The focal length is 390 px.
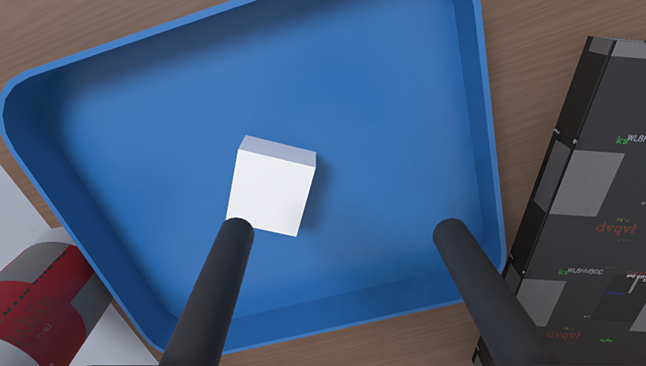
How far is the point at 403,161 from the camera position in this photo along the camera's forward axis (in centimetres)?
20.2

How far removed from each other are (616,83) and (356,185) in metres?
0.125

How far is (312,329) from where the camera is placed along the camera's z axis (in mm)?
224

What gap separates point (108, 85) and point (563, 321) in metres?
0.283

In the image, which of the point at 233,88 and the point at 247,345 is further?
the point at 247,345

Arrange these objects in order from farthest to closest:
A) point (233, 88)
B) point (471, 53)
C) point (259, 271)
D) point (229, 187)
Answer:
point (259, 271), point (229, 187), point (233, 88), point (471, 53)

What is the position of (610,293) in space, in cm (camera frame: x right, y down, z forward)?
(16.6, 6.4, 22.4)

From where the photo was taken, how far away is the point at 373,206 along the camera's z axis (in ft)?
0.701

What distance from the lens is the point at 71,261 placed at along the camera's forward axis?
0.201 meters

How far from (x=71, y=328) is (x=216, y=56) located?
14.6 centimetres

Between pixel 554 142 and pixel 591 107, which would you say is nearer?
pixel 591 107

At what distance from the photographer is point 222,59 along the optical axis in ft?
0.584

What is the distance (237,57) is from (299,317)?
0.153 meters

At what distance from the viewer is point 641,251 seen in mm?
210

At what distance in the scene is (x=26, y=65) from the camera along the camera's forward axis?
0.182 meters

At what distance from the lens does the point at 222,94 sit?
0.608 feet

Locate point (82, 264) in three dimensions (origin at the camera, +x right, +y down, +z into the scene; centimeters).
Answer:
(-12.7, 4.3, 20.4)
